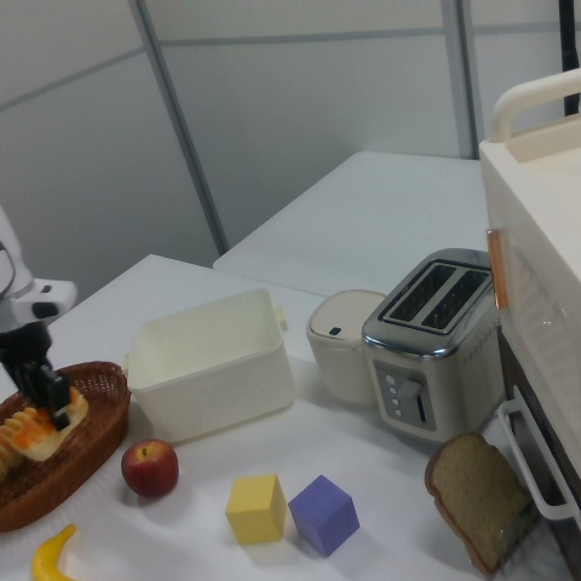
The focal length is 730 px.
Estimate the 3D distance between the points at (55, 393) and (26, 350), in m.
0.07
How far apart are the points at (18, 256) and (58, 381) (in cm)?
18.0
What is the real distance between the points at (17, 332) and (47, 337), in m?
0.04
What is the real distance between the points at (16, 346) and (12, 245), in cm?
14.0
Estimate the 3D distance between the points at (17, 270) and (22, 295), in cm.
3.4
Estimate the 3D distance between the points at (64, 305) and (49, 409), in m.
0.17
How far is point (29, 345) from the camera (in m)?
1.00
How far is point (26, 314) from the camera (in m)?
0.97
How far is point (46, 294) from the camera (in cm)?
98.0
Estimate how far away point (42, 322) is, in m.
1.02
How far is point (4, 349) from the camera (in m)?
0.99
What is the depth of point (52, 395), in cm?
101.5
